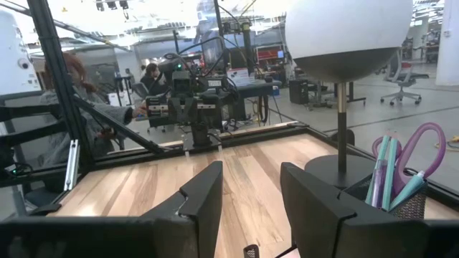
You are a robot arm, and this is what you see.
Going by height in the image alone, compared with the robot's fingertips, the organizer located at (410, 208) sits lower.
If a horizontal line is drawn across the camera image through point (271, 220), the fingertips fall above it.
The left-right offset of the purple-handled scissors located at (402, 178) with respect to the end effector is 0.20 m to the right.
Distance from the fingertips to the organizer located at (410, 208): 0.25 m.
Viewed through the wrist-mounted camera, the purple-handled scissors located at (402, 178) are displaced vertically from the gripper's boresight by 0.10 m down.
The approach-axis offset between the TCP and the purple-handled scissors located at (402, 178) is 0.14 m.
